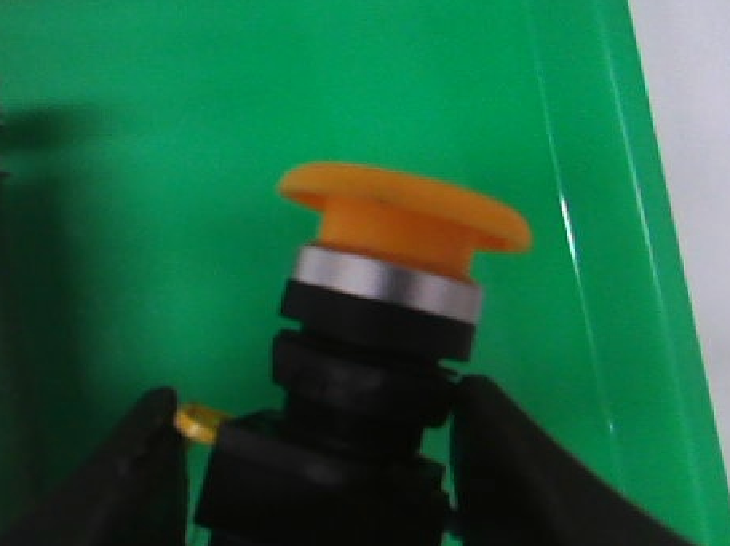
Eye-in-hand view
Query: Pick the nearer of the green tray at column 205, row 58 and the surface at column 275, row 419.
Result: the surface at column 275, row 419
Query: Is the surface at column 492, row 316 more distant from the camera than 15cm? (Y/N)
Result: Y
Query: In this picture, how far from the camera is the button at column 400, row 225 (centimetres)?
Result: 10.9cm
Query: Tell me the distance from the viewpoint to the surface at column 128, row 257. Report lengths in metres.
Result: 0.254m
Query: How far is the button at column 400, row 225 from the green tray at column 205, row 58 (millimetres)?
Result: 184mm
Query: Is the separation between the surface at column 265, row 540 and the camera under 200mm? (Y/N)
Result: Y
